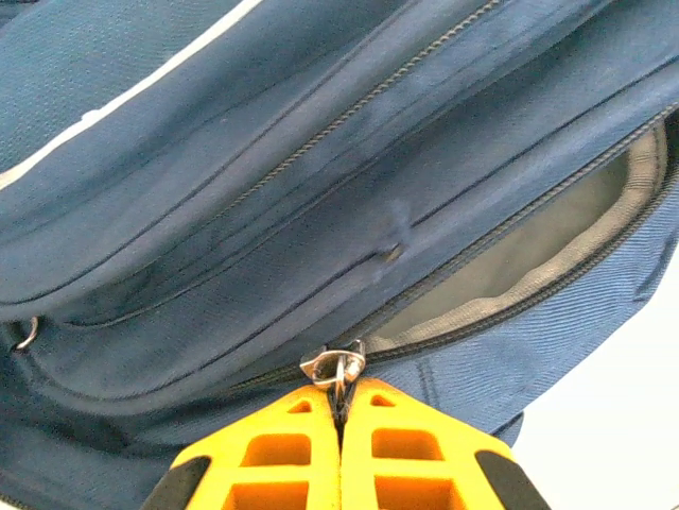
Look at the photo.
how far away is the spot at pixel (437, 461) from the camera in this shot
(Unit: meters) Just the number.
0.062

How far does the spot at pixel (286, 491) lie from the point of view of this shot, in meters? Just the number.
0.059

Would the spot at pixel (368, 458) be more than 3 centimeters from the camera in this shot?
yes

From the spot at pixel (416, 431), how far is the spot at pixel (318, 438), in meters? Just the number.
0.017

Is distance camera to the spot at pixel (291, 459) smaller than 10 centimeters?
yes

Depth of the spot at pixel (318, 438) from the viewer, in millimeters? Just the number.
68

